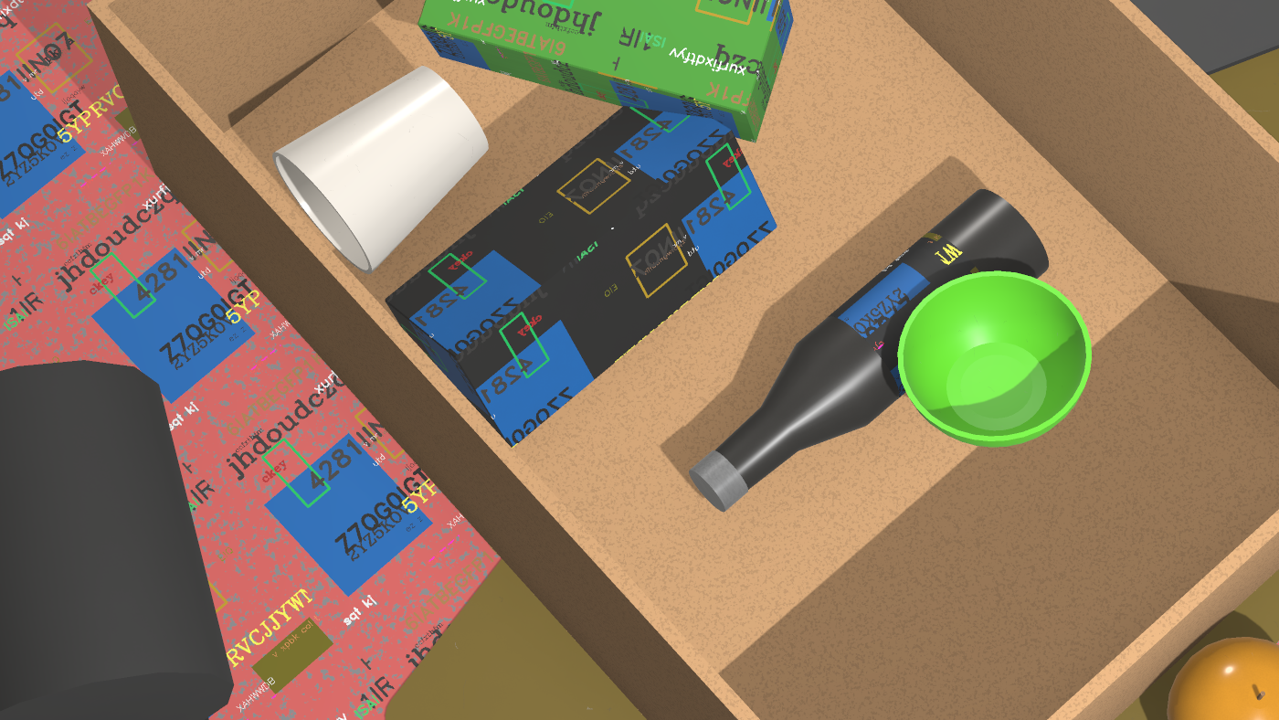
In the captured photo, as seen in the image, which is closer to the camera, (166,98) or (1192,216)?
(166,98)

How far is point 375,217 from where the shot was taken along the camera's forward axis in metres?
1.62

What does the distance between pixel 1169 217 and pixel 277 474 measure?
517mm

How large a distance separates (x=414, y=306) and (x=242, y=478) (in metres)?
0.15

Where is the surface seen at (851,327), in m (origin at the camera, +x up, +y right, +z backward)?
(0.018, 0.116, -1.606)

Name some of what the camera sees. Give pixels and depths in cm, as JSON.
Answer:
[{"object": "bottle", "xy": [865, 346], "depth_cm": 160.1}, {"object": "box", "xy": [584, 263], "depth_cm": 157.5}]

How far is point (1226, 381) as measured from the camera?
1.66 meters

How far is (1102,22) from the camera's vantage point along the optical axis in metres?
1.52

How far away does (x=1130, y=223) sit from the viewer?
1.67 m

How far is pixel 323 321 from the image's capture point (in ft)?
5.14

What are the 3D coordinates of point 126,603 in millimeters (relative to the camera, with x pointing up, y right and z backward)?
(-82, -173, -986)

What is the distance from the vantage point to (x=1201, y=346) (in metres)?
1.66

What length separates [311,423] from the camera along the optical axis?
1.66 m

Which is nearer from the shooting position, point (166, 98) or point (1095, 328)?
point (166, 98)

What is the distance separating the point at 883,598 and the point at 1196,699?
0.18 m

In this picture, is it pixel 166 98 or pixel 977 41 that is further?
pixel 977 41

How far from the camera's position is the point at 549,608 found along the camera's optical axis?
161.0 cm

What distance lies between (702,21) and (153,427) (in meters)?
0.62
